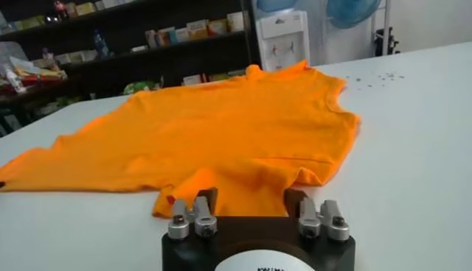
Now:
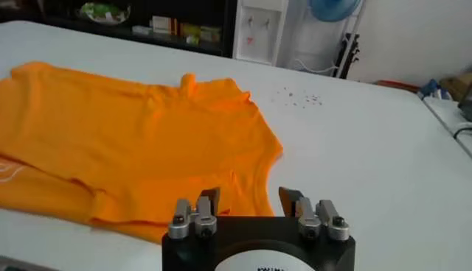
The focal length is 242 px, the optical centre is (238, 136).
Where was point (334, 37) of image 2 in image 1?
[364, 40]
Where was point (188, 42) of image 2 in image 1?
hidden
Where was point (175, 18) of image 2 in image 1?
[203, 73]
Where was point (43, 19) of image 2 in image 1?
hidden
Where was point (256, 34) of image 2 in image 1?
[283, 60]
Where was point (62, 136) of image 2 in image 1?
[116, 180]
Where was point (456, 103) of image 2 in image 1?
out of view
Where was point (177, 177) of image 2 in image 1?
[264, 192]
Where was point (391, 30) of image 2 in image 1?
[426, 12]
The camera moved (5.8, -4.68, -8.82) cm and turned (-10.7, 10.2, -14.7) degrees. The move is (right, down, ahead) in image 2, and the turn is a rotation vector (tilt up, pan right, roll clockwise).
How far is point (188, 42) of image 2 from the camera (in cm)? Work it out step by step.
Match in image 1: hidden, so can't triangulate
Depth: about 173.6 cm
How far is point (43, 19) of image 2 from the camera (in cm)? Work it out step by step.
Match in image 1: hidden, so can't triangulate
Depth: about 173.1 cm
